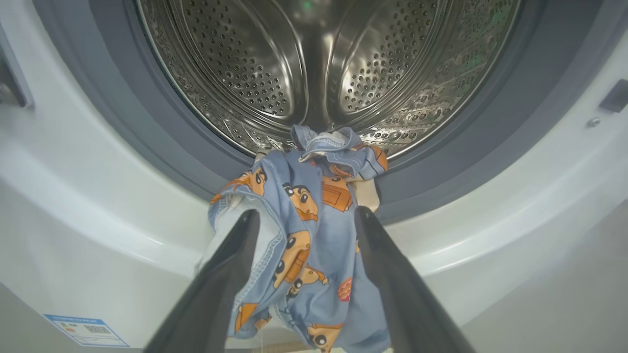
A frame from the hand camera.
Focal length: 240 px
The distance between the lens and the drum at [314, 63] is 0.444 metres.
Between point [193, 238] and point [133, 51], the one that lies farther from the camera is point [193, 238].
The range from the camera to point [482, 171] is 0.202 metres.
